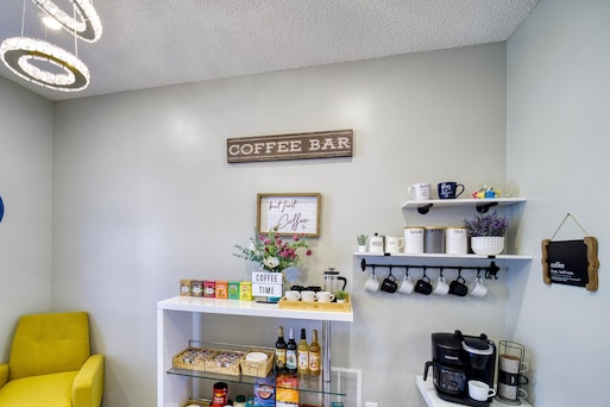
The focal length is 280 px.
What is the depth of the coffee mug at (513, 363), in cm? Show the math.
Endpoints: (498, 366), (527, 366)
True span ≈ 15.3 cm
Span in the image = 527 − 498 = 29 px
Depth = focal length × true span / span in the image = 280 × 15.3 / 29 = 147.7 cm
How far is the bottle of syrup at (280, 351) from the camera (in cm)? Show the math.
Endpoints: (280, 326), (280, 371)
True span ≈ 29.4 cm
Span in the image = 371 − 326 = 45 px
Depth = focal length × true span / span in the image = 280 × 29.4 / 45 = 182.9 cm
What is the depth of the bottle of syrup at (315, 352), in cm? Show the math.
Endpoints: (315, 329), (315, 375)
True span ≈ 28.9 cm
Span in the image = 375 − 329 = 46 px
Depth = focal length × true span / span in the image = 280 × 28.9 / 46 = 175.9 cm
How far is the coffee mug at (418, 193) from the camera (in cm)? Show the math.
Endpoints: (407, 191), (431, 191)
True span ≈ 13.7 cm
Span in the image = 431 − 407 = 24 px
Depth = focal length × true span / span in the image = 280 × 13.7 / 24 = 159.8 cm
